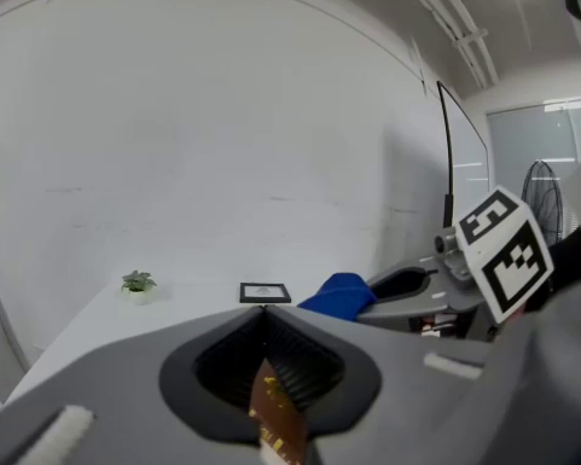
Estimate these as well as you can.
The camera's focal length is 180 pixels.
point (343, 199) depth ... 77 cm
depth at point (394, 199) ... 94 cm
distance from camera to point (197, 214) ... 52 cm
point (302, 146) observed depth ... 65 cm
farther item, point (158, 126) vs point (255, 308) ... Point (158, 126)
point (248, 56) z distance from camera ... 49 cm
